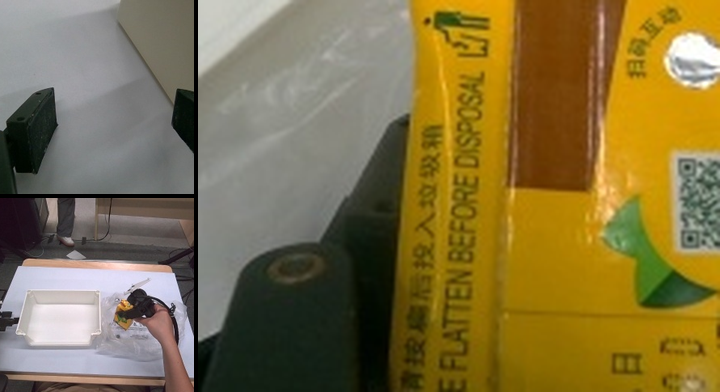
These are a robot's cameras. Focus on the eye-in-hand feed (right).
lens-to-yellow drink carton at (614, 228) distance: 2.9 in
distance camera to the point at (715, 282): 2.8 in
measured depth of the point at (440, 28): 3.2 in
the point at (431, 217) observed depth: 3.1 in
the point at (438, 43) distance to camera: 3.2 in
measured depth of the point at (217, 28): 9.5 in
closest to lens, the point at (312, 67) or the point at (616, 19): the point at (616, 19)
